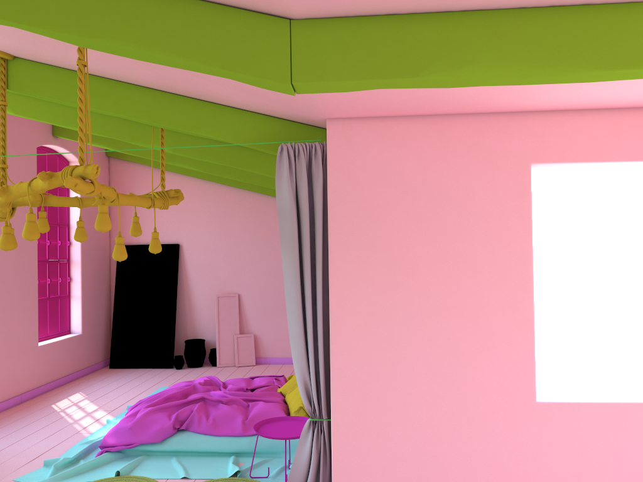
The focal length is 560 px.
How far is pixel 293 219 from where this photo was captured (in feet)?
13.3

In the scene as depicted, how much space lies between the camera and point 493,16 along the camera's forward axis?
7.28ft

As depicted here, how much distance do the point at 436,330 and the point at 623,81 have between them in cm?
193

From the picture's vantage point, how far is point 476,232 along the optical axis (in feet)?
12.7

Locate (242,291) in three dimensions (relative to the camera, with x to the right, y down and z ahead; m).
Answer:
(-1.43, 0.80, 10.13)

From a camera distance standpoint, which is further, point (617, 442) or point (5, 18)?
point (617, 442)

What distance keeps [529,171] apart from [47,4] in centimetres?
304

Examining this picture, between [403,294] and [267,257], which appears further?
[267,257]

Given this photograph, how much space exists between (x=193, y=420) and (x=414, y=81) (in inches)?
175

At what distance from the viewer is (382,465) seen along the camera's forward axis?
3.91 meters

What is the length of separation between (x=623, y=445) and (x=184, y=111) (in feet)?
13.1

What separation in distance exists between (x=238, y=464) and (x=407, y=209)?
300 centimetres

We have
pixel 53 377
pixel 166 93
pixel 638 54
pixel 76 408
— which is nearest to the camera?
pixel 638 54

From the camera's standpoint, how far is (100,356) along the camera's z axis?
9910 mm

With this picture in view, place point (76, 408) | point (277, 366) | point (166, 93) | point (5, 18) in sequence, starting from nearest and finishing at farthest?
point (5, 18) → point (166, 93) → point (76, 408) → point (277, 366)

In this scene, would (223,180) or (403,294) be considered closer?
(403,294)

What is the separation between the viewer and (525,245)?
3847 mm

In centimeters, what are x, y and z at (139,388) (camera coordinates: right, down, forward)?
(-274, 211, 836)

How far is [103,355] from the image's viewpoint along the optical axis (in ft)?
32.8

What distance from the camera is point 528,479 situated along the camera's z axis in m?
3.83

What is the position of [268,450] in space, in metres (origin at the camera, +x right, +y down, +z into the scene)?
(-0.52, 1.97, 5.41)

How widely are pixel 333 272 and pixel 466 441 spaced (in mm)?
1491

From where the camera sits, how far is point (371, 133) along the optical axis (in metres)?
3.95
